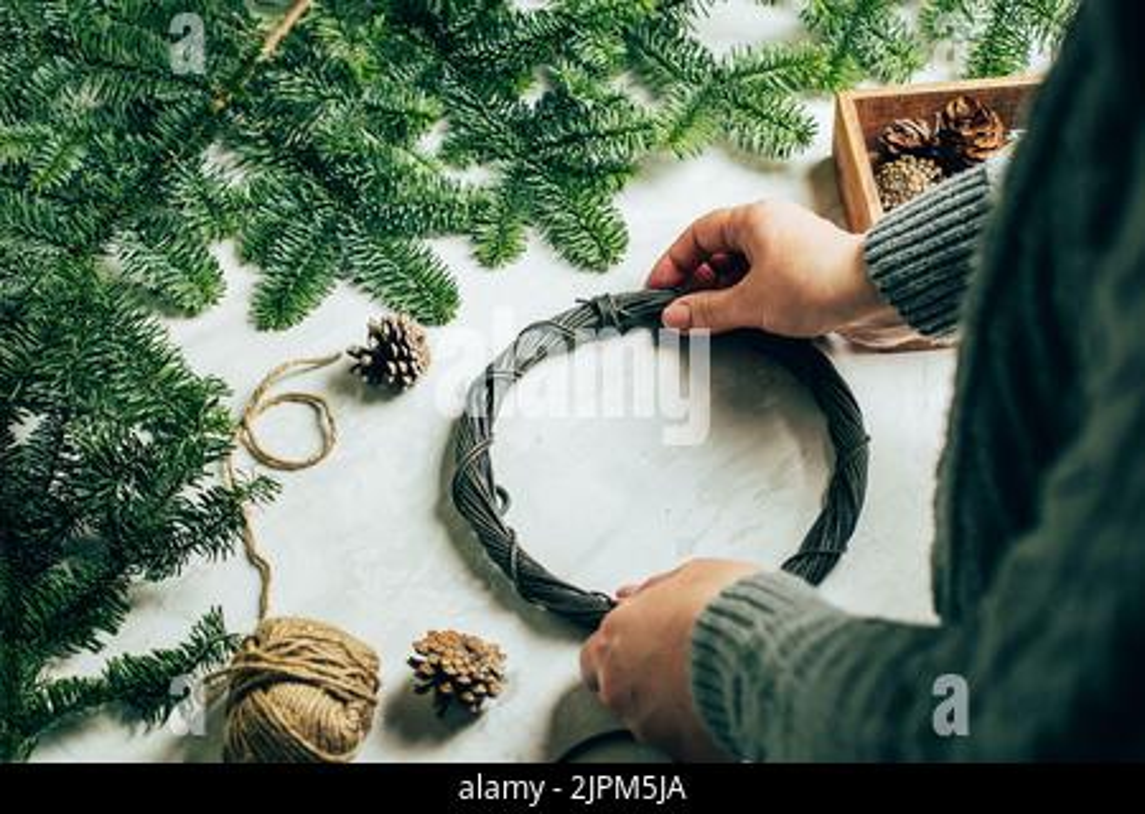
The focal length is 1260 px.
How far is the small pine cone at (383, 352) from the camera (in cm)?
113.6
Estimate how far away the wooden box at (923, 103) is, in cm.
120.2
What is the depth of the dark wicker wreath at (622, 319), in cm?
108.8
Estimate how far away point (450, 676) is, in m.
1.009
